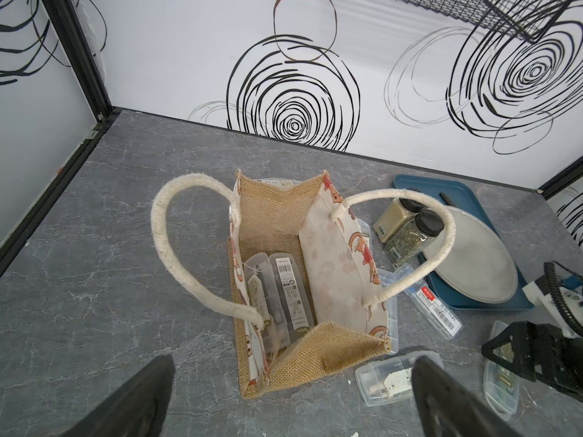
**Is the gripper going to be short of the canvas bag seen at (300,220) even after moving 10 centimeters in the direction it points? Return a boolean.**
true

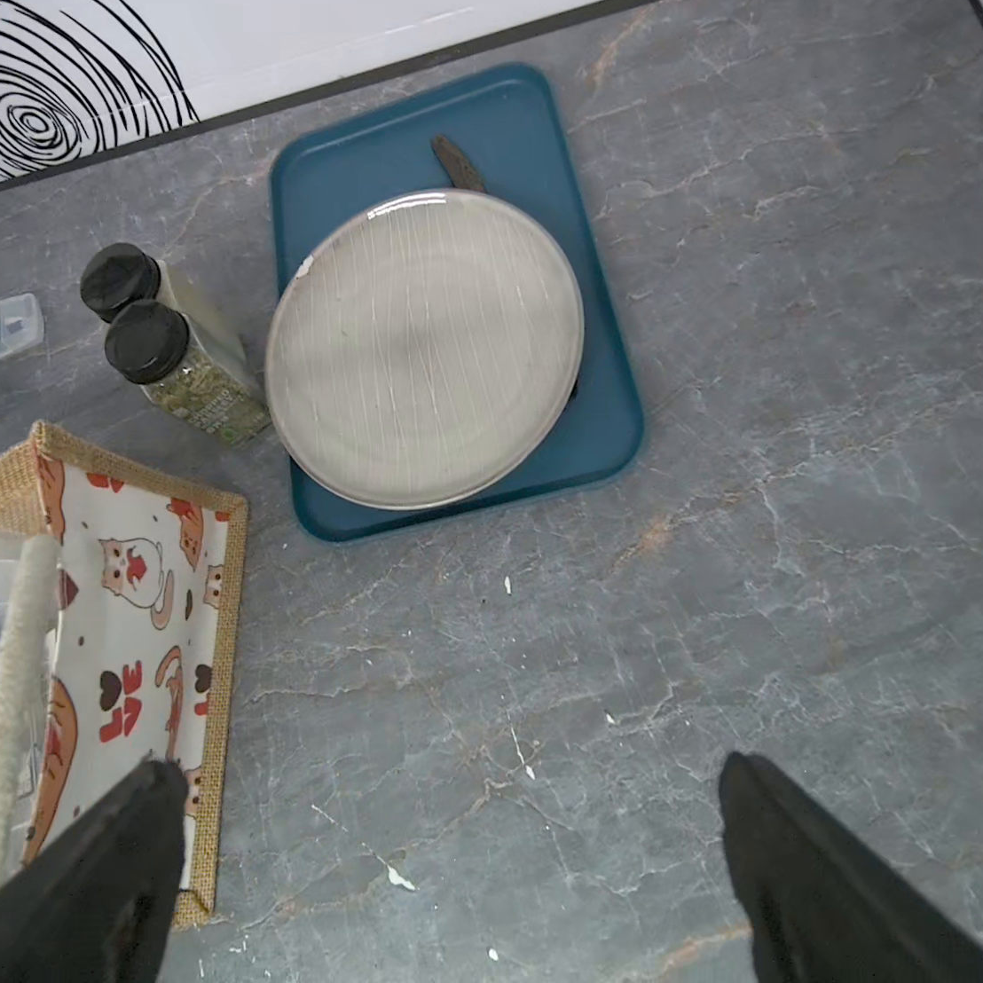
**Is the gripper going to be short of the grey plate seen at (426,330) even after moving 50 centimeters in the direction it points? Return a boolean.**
false

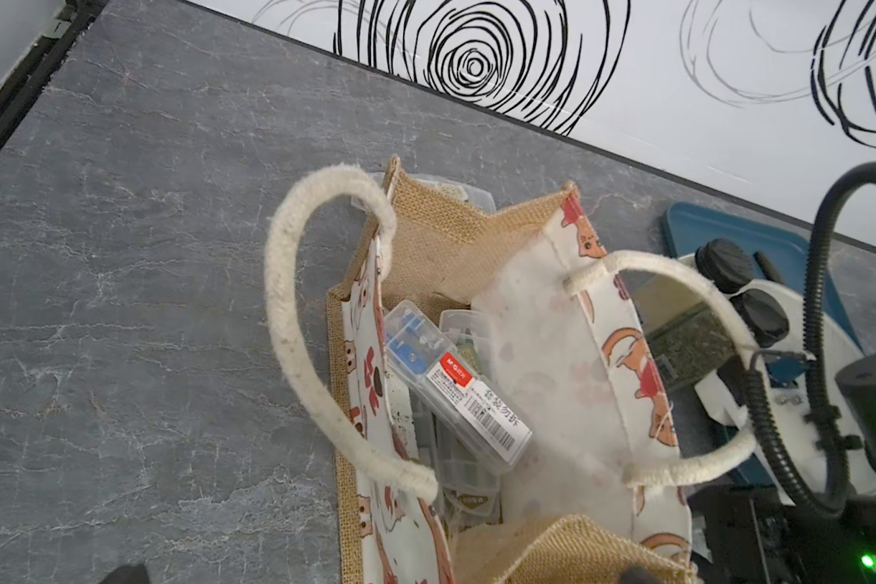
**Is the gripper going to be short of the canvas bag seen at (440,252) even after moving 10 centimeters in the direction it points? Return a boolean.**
true

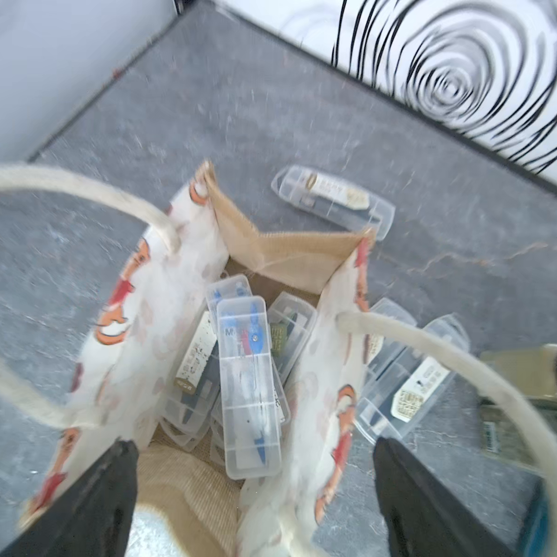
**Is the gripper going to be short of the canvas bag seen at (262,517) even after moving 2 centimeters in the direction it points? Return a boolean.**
true

